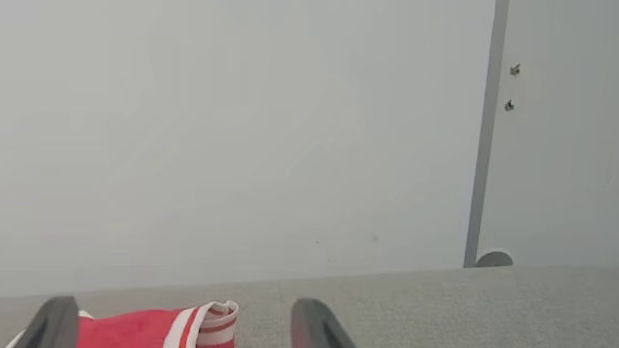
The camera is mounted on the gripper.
hey which is further back, the point at (533, 336) or the point at (235, 147)
Reply in plain English.
Answer: My answer is the point at (235, 147).
Judging from the image, how far is the point at (228, 134) from the point at (301, 8)? I need it in meters. Reply in plain English.
Answer: About 0.141 meters apart.
Work out how far the point at (557, 80) is from the camera's viewpoint. I need it in meters. Reply in plain English.
Answer: I'd estimate 0.633 meters.
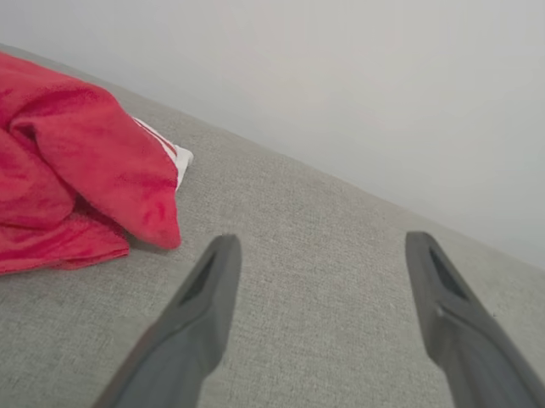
hey which is further back, the point at (532, 248) or the point at (280, 197)
Reply in plain English.
Answer: My answer is the point at (532, 248).
Judging from the image, how far is the point at (32, 365) from the point at (532, 248)? I need it in meters. Reply in plain English.
Answer: About 0.713 meters apart.
Work out how far the point at (12, 355) is from the camera's viewpoint. I need it in meters. Reply in plain English.
Answer: I'd estimate 0.197 meters.
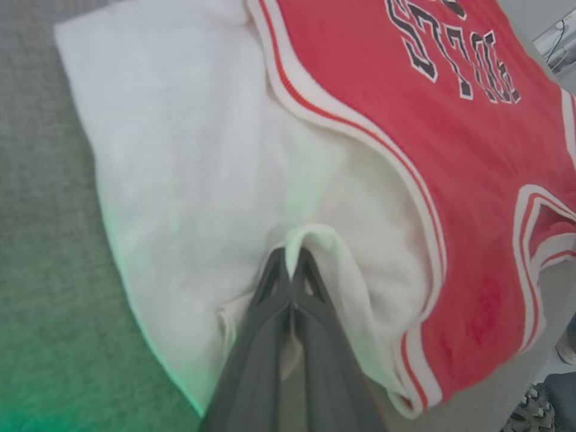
Judging from the image, how far is the point at (153, 398) from the point at (216, 84)? I need it in meters. Reply in plain English.
Answer: About 0.085 meters apart.
Work out how far the point at (216, 84) is from the camera's viewpoint. I need it in meters. Reply in plain English.
Answer: I'd estimate 0.088 meters.
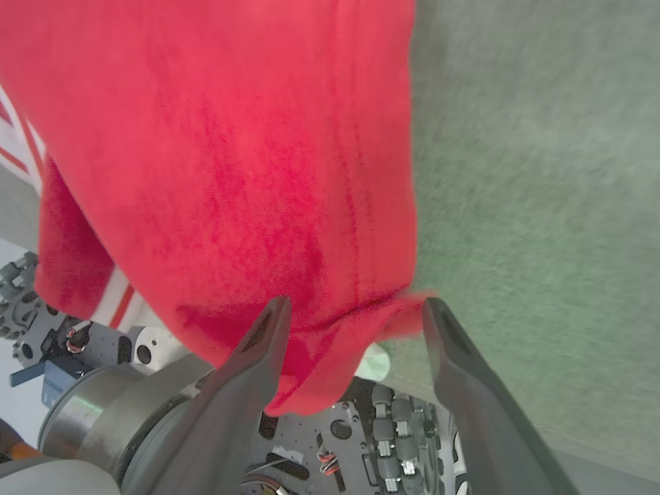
Judging from the image, how far is the point at (575, 36) from the point at (440, 198)? I need it in meters. Reply in plain English.
Answer: About 0.057 meters apart.
Work out how far the point at (440, 198) is from the camera's viewpoint. I need it in meters. Reply in plain English.
Answer: I'd estimate 0.116 meters.
